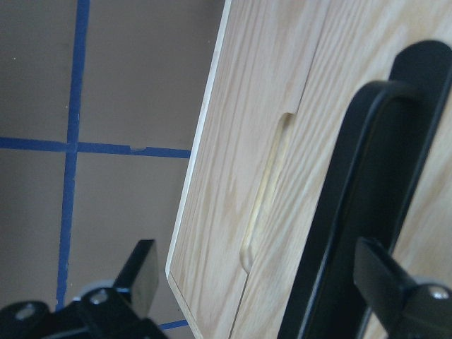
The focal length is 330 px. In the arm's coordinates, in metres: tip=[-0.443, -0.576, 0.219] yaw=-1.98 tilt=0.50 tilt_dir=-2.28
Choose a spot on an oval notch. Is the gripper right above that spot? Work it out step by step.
Oval notch: pixel (267, 191)
Where the gripper would land: (148, 142)
Error right in the picture ≈ 0.048 m
Error up in the picture ≈ -0.006 m
Picture right, in the arm's axes = (cos(yaw), sin(yaw)) = (cos(-1.98), sin(-1.98)) = (-0.398, -0.917)
Picture up, in the arm's axes = (-sin(yaw), cos(yaw)) = (0.917, -0.398)
Move = error right × picture right + error up × picture up = 0.048 × (-0.398, -0.917) + (-0.006) × (0.917, -0.398) = (-0.025, -0.042) m
Target = tip + move = (-0.443, -0.576) + (-0.025, -0.042) = (-0.468, -0.618) m
Distance to move = √((-0.025)² + (-0.042)²) = 0.049 m
Lined up (within 0.02 m)? 0.049 ≥ 0.02, so no
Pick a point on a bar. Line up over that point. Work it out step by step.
Bar: pixel (353, 212)
Where the gripper would land: (148, 142)
Error right in the picture ≈ 0.030 m
Error up in the picture ≈ 0.025 m (measured in the arm's xy plane; from this camera angle, the point appears below the landing spot)
Picture right, in the arm's axes = (cos(yaw), sin(yaw)) = (cos(-1.98), sin(-1.98)) = (-0.398, -0.917)
Picture up, in the arm's axes = (-sin(yaw), cos(yaw)) = (0.917, -0.398)
Move = error right × picture right + error up × picture up = 0.030 × (-0.398, -0.917) + 0.025 × (0.917, -0.398) = (0.011, -0.037) m
Target = tip + move = (-0.443, -0.576) + (0.011, -0.037) = (-0.432, -0.613) m
Distance to move = √(0.011² + (-0.037)²) = 0.039 m
Lined up to begin with (within 0.02 m)? 0.039 ≥ 0.02, so no
